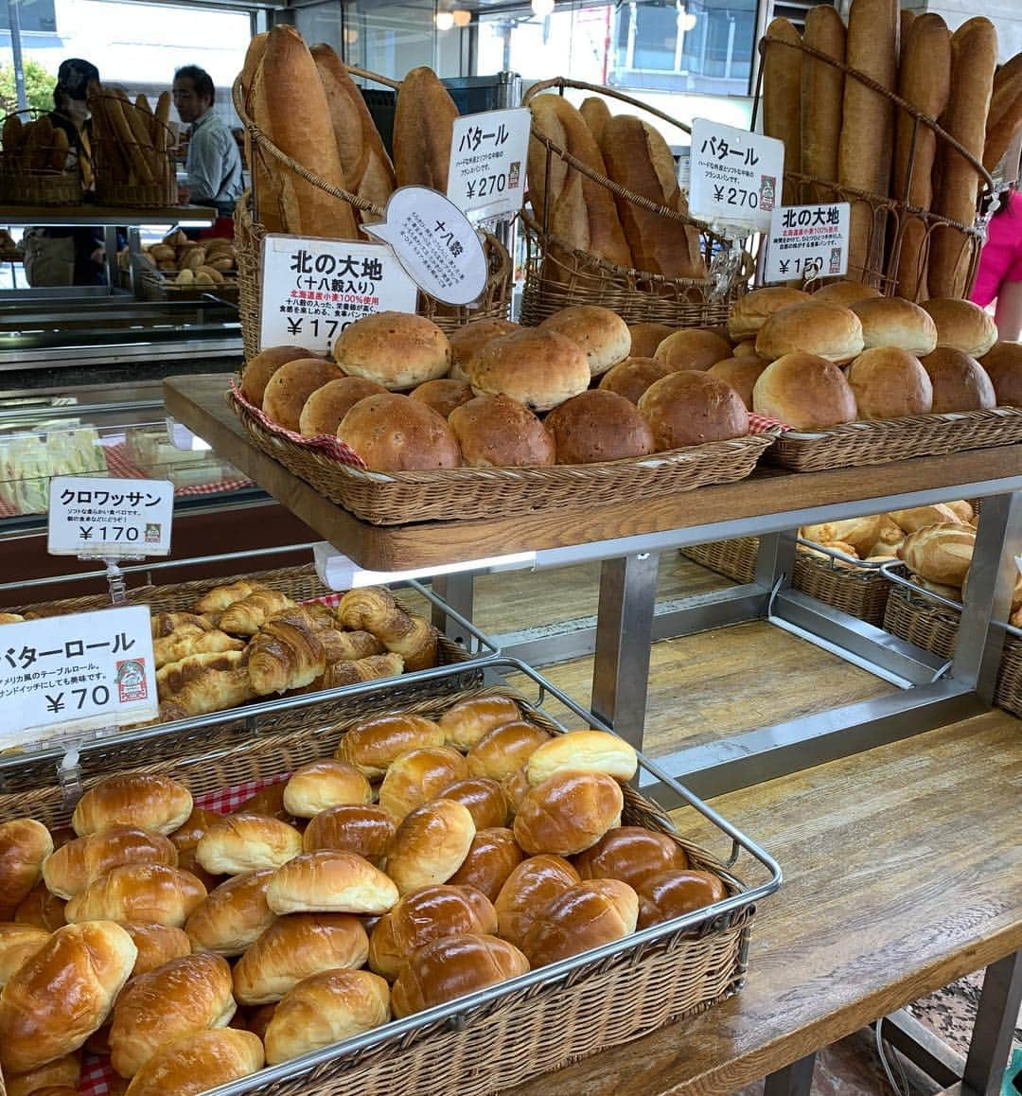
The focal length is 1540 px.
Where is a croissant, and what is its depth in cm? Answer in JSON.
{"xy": [390, 626], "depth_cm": 177.9}
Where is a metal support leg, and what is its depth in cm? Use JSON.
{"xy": [624, 643], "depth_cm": 156.1}
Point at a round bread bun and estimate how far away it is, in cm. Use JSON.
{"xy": [398, 434], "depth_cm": 131.5}
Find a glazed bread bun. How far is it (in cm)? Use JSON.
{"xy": [453, 971], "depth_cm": 123.4}
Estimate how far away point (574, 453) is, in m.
1.384
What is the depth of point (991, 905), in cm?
152.1
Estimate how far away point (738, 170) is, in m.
1.772
